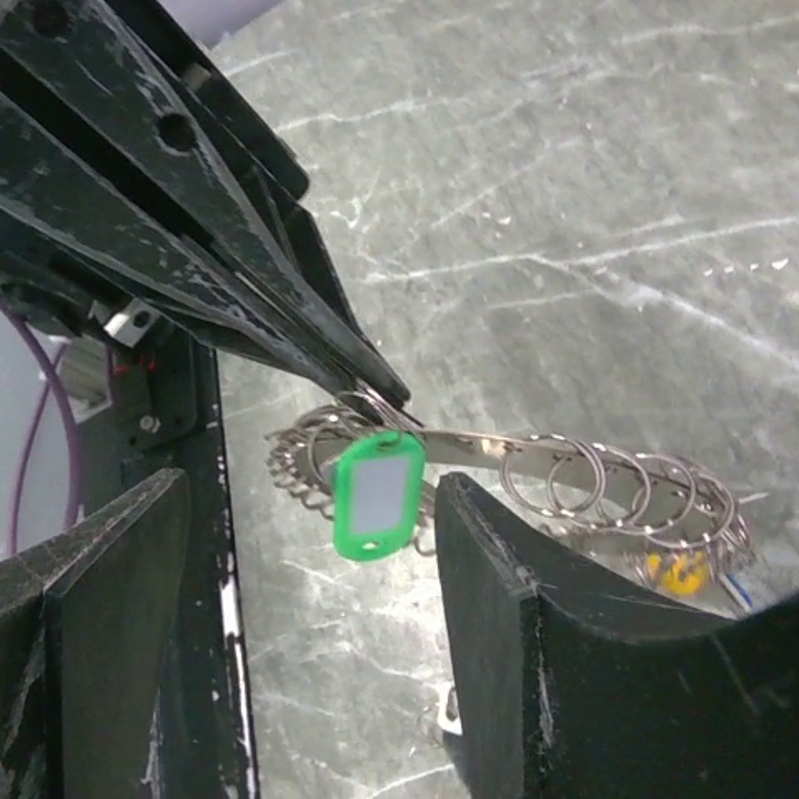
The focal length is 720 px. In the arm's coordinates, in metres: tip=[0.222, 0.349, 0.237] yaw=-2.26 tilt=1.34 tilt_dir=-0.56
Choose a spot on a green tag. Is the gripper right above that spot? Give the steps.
Green tag: pixel (377, 478)
Going straight down, the gripper lands at: (392, 528)
Error right in the picture ≈ 0.001 m
Error up in the picture ≈ 0.010 m
Picture right, in the arm's axes = (cos(yaw), sin(yaw)) = (cos(-2.26), sin(-2.26)) = (-0.636, -0.772)
Picture up, in the arm's axes = (-sin(yaw), cos(yaw)) = (0.772, -0.636)
Move = error right × picture right + error up × picture up = 0.001 × (-0.636, -0.772) + 0.010 × (0.772, -0.636) = (0.007, -0.007) m
New position = tip + move = (0.222, 0.349) + (0.007, -0.007) = (0.229, 0.342) m
Distance to move = √(0.007² + (-0.007)²) = 0.010 m
Lined up (within 0.02 m)? 0.010 < 0.02, so yes
